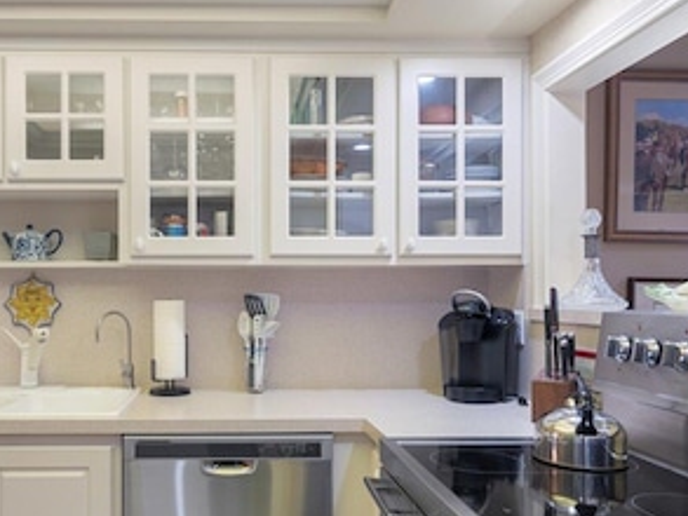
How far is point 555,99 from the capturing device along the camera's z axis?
2.34 m

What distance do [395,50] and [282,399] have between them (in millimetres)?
1274

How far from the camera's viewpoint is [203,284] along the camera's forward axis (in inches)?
97.7

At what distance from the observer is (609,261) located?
261 centimetres

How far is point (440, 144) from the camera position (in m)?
2.38

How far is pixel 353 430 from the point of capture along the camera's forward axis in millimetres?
1920

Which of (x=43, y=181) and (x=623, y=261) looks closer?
(x=43, y=181)

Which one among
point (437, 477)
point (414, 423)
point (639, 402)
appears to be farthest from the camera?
point (414, 423)

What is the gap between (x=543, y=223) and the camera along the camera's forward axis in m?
2.32

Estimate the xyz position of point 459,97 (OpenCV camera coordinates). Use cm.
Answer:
(38, -55, 239)

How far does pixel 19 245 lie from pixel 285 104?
1.10 metres

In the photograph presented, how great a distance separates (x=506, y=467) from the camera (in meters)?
1.44

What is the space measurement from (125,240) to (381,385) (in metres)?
1.15

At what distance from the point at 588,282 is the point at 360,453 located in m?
0.90

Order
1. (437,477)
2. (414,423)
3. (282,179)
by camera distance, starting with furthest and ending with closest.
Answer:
(282,179) → (414,423) → (437,477)

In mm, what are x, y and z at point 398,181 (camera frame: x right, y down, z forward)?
(169, -258, 2325)

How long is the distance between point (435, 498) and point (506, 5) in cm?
153

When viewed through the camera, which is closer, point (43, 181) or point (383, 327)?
point (43, 181)

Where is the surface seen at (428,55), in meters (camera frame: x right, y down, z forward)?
(0.27, -0.70, 2.37)

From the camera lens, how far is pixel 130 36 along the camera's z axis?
85.0 inches

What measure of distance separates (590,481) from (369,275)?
1359mm

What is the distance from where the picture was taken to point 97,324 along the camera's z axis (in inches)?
94.6

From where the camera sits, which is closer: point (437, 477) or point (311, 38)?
point (437, 477)
